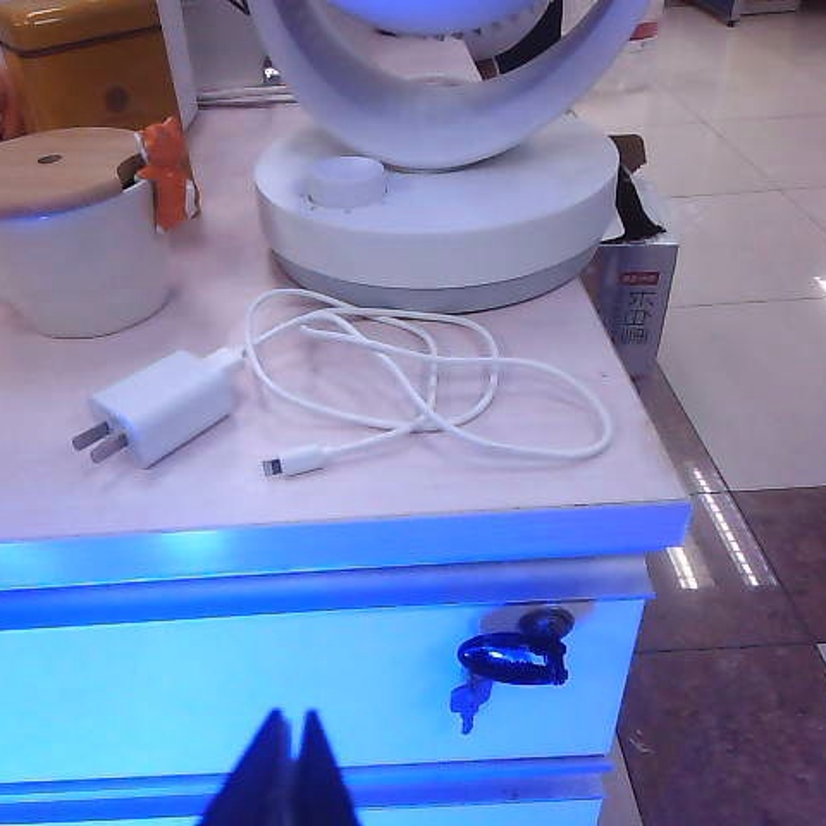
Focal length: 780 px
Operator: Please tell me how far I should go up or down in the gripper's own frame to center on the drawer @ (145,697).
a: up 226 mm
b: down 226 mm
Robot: b
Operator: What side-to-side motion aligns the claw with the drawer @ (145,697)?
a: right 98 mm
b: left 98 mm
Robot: b
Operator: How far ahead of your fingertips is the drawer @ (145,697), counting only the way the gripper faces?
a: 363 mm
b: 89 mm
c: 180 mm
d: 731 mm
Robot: c
